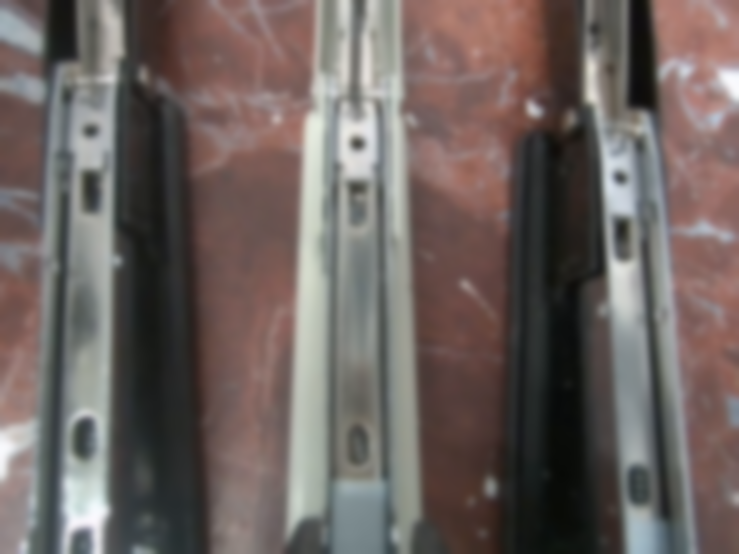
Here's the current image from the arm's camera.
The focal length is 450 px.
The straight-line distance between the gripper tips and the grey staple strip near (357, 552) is 6 mm.
